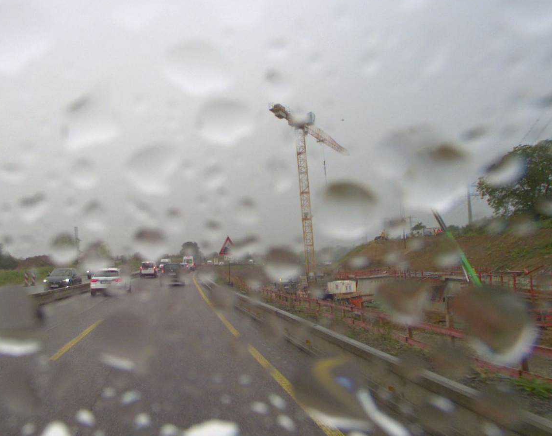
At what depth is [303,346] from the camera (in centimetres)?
802

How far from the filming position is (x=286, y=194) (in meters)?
27.3

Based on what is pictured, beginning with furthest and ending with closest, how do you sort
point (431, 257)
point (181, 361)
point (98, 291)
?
point (431, 257) → point (98, 291) → point (181, 361)

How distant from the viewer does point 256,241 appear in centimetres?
2717

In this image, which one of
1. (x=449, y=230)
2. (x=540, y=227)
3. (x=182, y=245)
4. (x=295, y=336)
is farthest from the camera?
(x=540, y=227)

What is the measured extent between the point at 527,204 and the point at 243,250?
257ft

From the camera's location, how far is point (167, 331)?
10237mm

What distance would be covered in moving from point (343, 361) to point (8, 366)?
16.0 ft

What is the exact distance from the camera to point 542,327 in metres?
38.6

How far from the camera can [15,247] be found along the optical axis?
1380 inches

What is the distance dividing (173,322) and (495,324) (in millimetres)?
33151

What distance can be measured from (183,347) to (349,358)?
3.28 m

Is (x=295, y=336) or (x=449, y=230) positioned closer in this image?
(x=295, y=336)

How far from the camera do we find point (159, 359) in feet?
23.5

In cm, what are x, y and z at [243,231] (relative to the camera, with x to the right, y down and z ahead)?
(-224, 79, 2714)

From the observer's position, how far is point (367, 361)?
5834mm

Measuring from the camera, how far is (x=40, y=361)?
6.73m

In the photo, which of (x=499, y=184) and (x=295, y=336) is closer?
(x=295, y=336)

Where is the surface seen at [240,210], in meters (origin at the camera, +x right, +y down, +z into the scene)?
(-2.38, -0.40, 27.25)

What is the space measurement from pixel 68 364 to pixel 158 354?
1578mm

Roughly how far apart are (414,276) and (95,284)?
191ft

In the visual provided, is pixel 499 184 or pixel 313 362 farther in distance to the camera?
pixel 499 184

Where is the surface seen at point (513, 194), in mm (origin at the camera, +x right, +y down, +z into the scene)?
(36773, -3307, 91070)
